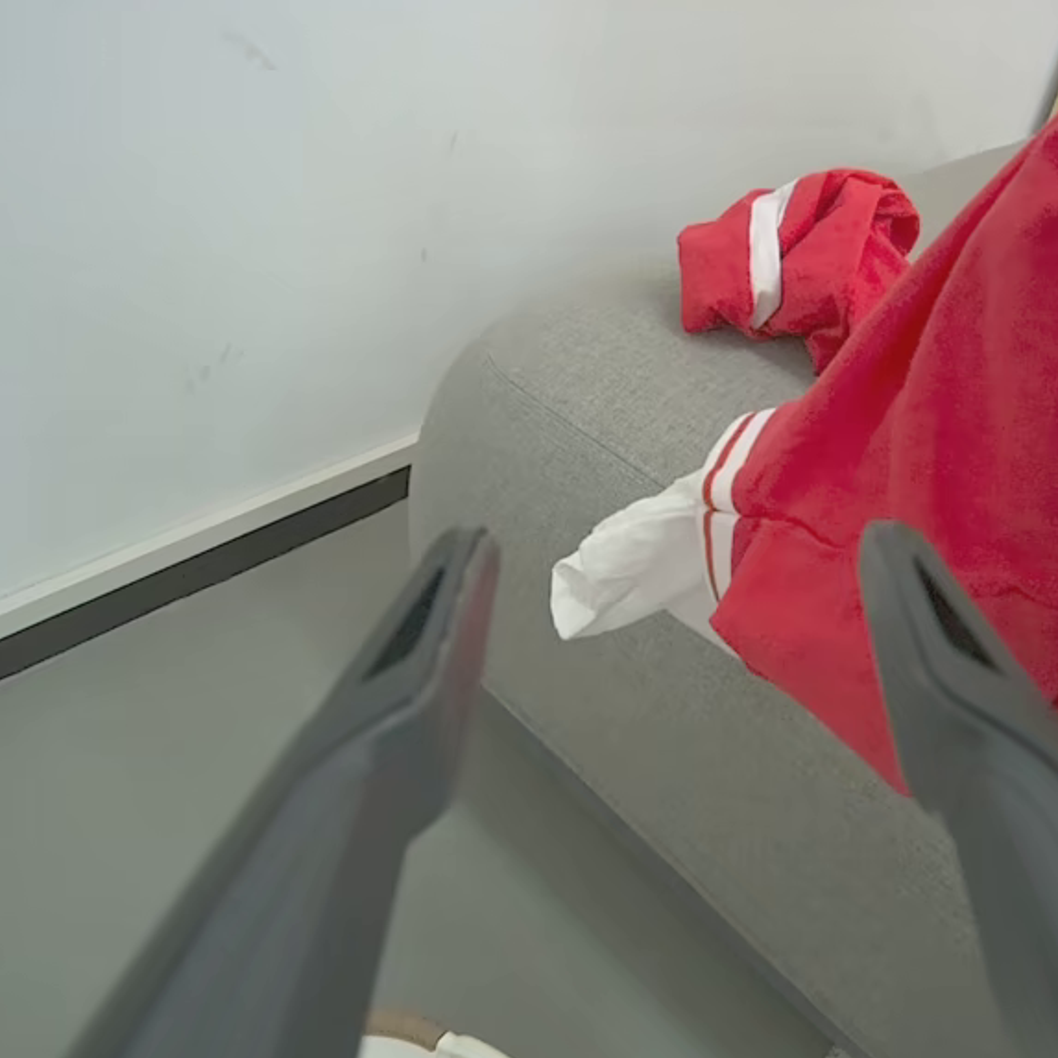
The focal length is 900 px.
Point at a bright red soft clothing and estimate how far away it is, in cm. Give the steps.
Location: (793, 261)
Opposite edges: (767, 336), (816, 175)
Apparent size = √((816 - 767)² + (336 - 175)²) = 168 px
Real size ≈ 9.7 cm
Distance = focal length × real size / apparent size = 900 × 9.7 / 168 = 52.0 cm
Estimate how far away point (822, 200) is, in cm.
52.3
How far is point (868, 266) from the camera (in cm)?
49.4
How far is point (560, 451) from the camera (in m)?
0.507
